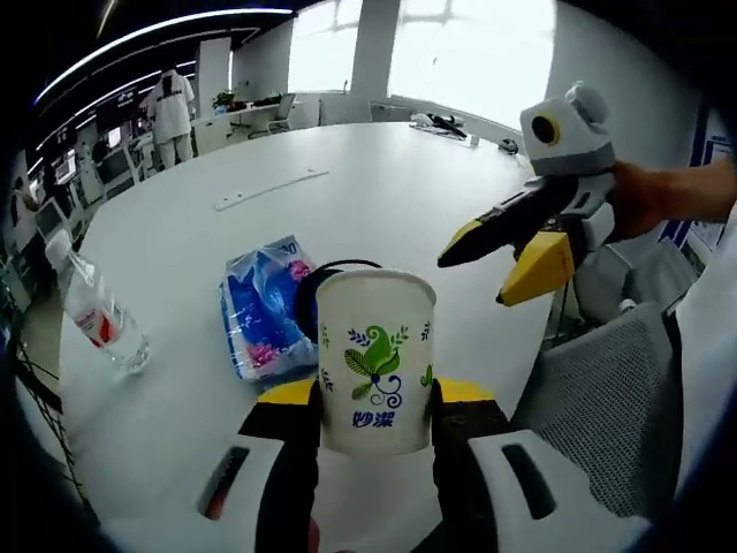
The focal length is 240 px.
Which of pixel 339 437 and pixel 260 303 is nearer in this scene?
pixel 339 437

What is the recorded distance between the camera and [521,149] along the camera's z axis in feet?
5.808

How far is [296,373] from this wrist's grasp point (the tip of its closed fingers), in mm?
102

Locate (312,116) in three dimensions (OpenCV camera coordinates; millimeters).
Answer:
(-988, -2465, 3126)

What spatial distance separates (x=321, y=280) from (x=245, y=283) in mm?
87

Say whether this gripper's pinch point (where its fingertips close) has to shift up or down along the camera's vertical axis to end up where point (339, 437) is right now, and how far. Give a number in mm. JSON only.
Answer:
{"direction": "down", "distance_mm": 18}

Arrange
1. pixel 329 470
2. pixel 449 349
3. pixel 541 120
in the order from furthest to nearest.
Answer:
pixel 449 349, pixel 329 470, pixel 541 120

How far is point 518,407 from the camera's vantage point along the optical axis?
0.210 metres

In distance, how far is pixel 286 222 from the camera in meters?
0.385

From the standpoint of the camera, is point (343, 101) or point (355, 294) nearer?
point (355, 294)

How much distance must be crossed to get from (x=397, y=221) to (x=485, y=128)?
7.396 feet

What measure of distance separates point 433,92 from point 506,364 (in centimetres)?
279.0

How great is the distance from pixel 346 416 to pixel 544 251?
12.2 centimetres

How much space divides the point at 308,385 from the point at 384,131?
1.236 m

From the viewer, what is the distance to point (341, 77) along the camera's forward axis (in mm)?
2608

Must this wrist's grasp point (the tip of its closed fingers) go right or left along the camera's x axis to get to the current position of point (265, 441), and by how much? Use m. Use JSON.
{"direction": "left", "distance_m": 0.033}

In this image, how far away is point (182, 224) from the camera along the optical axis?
363 millimetres

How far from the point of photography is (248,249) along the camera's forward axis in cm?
32.7

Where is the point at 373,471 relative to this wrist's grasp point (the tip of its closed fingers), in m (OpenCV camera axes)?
(0.001, 0.110, 0.026)

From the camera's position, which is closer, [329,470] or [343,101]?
[329,470]

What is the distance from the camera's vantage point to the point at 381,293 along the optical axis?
101 mm

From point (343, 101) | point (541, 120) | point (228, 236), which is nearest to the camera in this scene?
point (541, 120)

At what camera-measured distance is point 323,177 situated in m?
0.536

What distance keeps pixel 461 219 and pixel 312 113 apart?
377.6 cm

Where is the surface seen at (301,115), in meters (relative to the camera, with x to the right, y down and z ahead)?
(-1.114, -2.369, 2.936)

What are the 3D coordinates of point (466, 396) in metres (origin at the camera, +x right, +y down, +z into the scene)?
(0.038, 0.051, 0.088)

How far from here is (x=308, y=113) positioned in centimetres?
313.2
